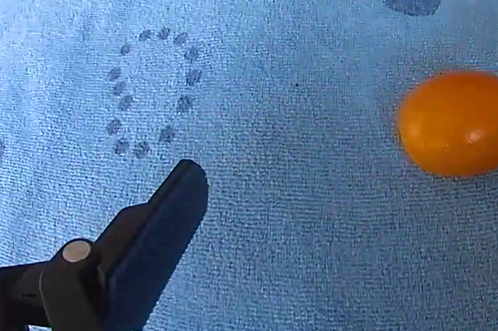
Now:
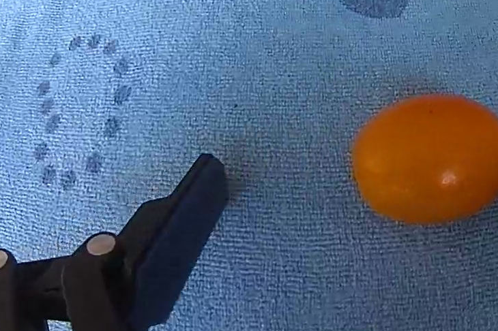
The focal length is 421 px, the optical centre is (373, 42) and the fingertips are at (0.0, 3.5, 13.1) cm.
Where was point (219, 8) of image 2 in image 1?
[279, 6]
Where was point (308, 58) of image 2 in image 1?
[358, 47]
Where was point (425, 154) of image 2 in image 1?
[456, 117]
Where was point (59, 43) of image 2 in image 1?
[128, 35]
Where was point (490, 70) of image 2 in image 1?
out of view
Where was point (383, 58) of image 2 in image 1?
[419, 47]
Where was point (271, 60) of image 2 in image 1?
[326, 49]
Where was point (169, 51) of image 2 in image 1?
[236, 41]
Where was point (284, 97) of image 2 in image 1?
[338, 79]
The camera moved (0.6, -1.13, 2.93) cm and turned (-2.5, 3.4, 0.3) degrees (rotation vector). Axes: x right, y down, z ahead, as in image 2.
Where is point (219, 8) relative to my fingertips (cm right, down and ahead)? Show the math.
Match in image 1: (279, 6)
Lens distortion: too large to triangulate
Estimated depth ≈ 15.9 cm
Right of the camera ≈ -6.1 cm
Down from the camera ≈ -1.4 cm
Offset = (right, down, depth) - fingertips = (-6.1, -1.4, 15.9) - (0.0, 3.5, 13.1) = (-6.1, -4.9, 2.8) cm
Is that point where the fingertips would close? no
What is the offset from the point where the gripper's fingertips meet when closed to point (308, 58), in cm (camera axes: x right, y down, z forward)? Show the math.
Match in image 1: (358, 47)
Lens distortion: small
Without the rotation = (358, 47) rotated by (2.5, -3.4, -0.3) degrees = (333, 29)
Shift in y = 29 - 58 = -29 px
Pixels from centre = 29 - 42 = -13 px
Depth = (focal length × move down - pixels from centre × move ahead) / shift = (421 × (-1.13) - (-13) × 2.93) / (-29) = (-475.73 - (-38.09)) / (-29) = -437.64 / (-29) = 15.1 cm
Right of the camera = (x - centre x) × depth / focal length = (308 - 373) × 15.1 / 421 = -2.3 cm
Down from the camera = (y - centre y) × depth / focal length = (58 - 42) × 15.1 / 421 = 0.6 cm
Offset = (right, down, depth) - fingertips = (-2.3, 0.6, 15.1) - (0.0, 3.5, 13.1) = (-2.3, -2.9, 2.0) cm
Is that point where the fingertips would close? no
